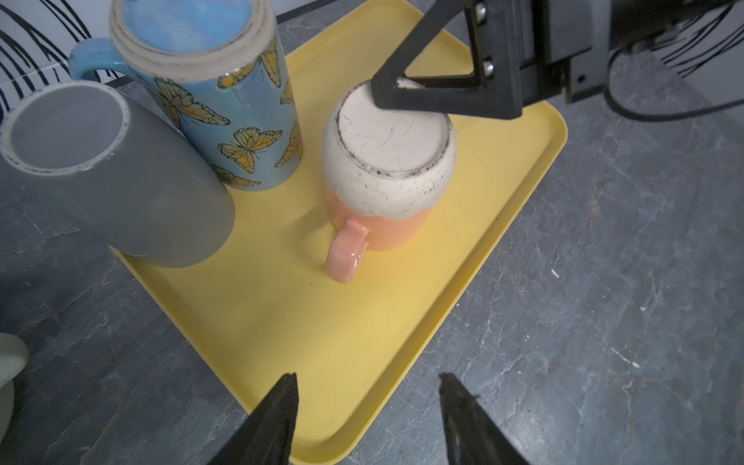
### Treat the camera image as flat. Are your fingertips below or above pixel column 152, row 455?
above

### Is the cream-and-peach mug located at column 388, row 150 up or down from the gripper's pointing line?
up

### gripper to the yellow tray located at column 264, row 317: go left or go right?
left

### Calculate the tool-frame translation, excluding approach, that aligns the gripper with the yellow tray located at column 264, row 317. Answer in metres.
0.08 m left, 0.05 m down

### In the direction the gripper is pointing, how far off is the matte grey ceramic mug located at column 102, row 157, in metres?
~0.06 m

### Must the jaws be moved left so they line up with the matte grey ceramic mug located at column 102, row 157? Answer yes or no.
yes

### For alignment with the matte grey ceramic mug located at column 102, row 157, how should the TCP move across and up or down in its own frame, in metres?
0.12 m left, 0.06 m up

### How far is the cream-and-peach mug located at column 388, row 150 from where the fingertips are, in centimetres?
~11 cm

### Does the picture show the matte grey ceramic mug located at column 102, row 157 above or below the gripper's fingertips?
above

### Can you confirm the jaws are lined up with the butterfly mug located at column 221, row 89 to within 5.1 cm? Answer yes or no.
no

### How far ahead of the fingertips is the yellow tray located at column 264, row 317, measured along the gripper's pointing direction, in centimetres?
~9 cm

